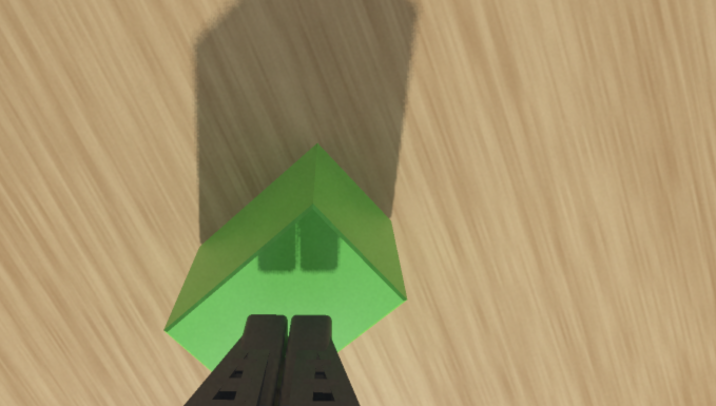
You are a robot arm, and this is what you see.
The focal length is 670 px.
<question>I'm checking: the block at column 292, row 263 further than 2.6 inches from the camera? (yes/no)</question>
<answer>Yes.</answer>
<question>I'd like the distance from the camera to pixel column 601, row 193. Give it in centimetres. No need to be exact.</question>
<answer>The camera is 18 centimetres from pixel column 601, row 193.</answer>
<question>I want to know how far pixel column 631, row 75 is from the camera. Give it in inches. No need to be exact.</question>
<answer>7 inches, roughly.</answer>
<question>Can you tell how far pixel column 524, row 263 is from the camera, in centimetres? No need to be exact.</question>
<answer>Around 18 centimetres.</answer>
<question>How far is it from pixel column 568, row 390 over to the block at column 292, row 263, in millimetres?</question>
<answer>109 millimetres or so.</answer>
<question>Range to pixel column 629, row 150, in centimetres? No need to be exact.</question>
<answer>Roughly 17 centimetres from the viewpoint.</answer>
